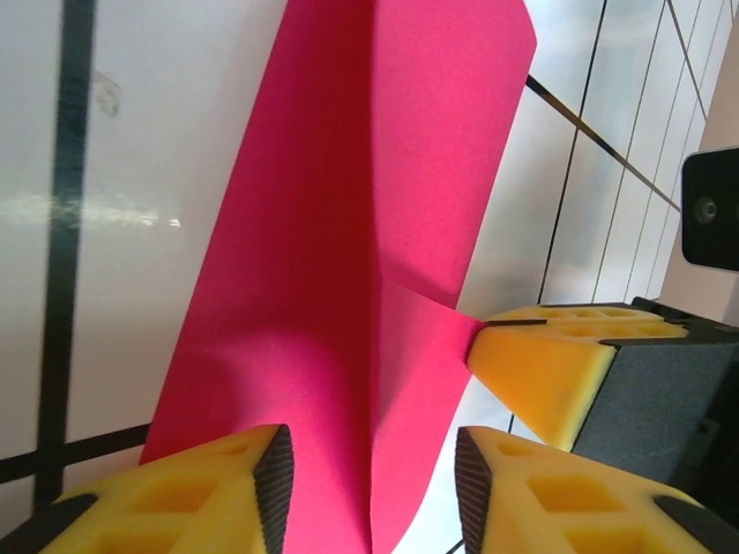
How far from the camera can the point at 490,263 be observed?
171 millimetres

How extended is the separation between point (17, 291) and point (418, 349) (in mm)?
103

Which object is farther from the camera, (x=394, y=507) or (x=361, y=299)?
(x=394, y=507)

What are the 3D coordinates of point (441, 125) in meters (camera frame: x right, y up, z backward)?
(0.021, 0.043, -0.128)

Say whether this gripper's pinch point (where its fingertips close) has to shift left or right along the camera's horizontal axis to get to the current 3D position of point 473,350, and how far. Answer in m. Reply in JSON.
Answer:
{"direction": "right", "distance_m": 0.034}

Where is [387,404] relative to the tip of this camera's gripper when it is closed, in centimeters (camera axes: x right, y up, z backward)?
(0.5, -0.3, -4.2)

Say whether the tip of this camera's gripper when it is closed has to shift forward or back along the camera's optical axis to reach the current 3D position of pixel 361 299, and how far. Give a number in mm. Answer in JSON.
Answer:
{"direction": "forward", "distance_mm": 23}

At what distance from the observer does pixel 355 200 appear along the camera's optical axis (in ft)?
0.354

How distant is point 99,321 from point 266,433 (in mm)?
35

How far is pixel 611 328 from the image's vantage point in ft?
0.467

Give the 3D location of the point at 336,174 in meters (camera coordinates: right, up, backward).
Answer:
(-0.007, 0.023, -0.102)

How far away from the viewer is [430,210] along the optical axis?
0.435 feet

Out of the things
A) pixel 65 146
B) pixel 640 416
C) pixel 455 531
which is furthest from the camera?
pixel 455 531

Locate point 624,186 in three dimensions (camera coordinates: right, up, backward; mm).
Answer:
(167, 61, -294)

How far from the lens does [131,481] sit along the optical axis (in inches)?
2.69

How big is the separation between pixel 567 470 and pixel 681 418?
8.2 centimetres

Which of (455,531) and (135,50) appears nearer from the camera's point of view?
(135,50)

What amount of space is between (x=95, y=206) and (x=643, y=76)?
1.020ft

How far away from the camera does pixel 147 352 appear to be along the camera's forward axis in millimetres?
79

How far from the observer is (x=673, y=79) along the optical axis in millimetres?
333

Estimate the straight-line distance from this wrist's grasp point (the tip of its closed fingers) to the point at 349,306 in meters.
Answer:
0.035

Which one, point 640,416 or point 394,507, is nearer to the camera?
point 640,416

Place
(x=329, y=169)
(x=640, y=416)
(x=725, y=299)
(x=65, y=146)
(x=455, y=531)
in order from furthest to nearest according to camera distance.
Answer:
1. (x=725, y=299)
2. (x=455, y=531)
3. (x=640, y=416)
4. (x=329, y=169)
5. (x=65, y=146)

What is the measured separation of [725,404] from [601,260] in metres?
0.171

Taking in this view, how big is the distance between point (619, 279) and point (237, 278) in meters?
0.335

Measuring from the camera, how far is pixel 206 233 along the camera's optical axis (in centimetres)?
8.2

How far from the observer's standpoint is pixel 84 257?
0.068 meters
